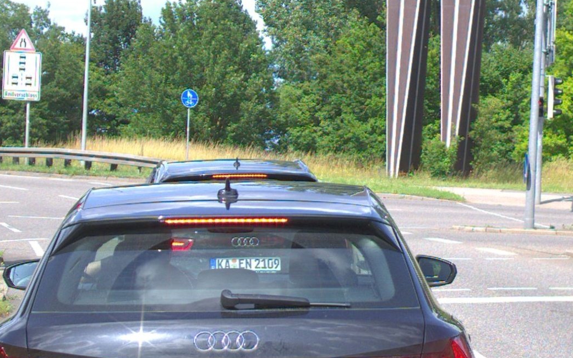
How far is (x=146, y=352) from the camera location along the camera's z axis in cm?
571

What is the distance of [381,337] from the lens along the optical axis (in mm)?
5733

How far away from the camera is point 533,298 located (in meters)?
19.0

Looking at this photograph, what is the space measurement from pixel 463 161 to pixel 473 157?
1.13 ft

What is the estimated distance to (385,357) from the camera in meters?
5.84

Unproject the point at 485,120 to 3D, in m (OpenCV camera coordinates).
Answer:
(6.77, -1.96, 64.01)

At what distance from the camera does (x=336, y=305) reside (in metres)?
6.04

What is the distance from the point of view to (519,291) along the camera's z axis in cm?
1974

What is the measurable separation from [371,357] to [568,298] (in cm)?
1346

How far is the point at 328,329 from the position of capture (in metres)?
5.77

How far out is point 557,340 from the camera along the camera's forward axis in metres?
15.1

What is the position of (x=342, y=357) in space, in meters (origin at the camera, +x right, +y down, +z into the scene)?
(0.17, 0.54, 5.79)

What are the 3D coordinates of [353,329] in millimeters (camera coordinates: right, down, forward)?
(201, 448, 5670)

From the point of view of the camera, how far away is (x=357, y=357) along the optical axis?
5.86m
